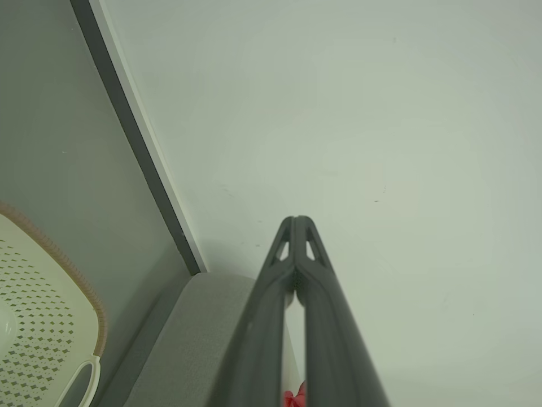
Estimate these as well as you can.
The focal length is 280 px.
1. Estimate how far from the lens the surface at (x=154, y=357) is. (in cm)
60.1 cm
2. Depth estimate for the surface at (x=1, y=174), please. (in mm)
444 mm
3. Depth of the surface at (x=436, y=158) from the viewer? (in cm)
48.4 cm
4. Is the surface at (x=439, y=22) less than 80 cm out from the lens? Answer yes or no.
Yes
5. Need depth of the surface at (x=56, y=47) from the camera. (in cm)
54.0 cm
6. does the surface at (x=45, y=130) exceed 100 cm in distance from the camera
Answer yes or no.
No
